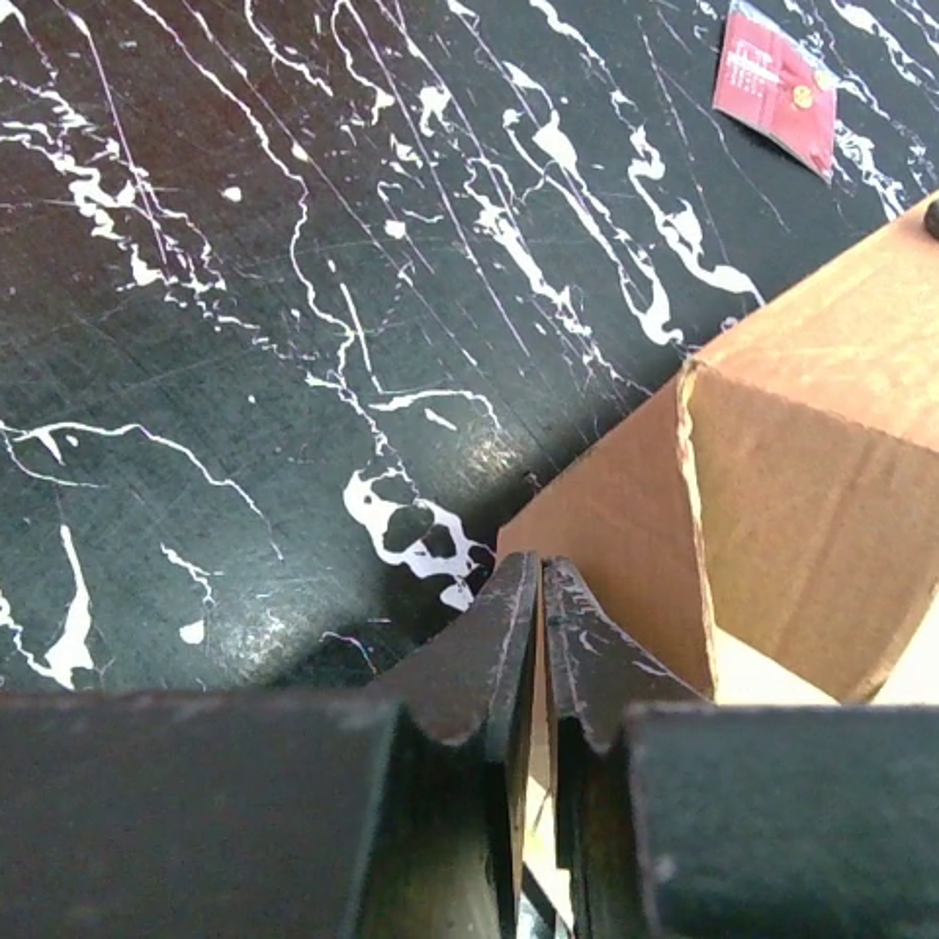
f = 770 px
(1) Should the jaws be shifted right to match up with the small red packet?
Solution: yes
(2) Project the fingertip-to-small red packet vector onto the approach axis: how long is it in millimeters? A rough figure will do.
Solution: 280 mm
